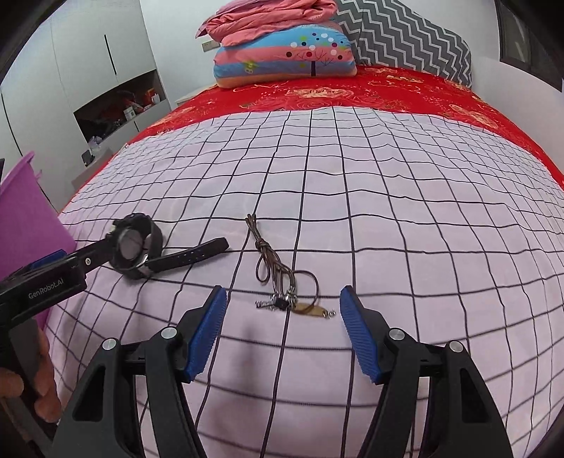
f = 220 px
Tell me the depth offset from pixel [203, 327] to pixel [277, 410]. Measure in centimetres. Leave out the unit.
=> 2.2
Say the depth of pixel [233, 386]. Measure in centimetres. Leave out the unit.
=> 11.7
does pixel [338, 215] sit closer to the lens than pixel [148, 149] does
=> yes
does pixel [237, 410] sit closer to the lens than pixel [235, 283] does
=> yes
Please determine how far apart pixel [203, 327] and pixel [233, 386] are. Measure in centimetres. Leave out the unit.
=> 6.9
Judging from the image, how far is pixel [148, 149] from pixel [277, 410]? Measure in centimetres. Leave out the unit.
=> 57.4
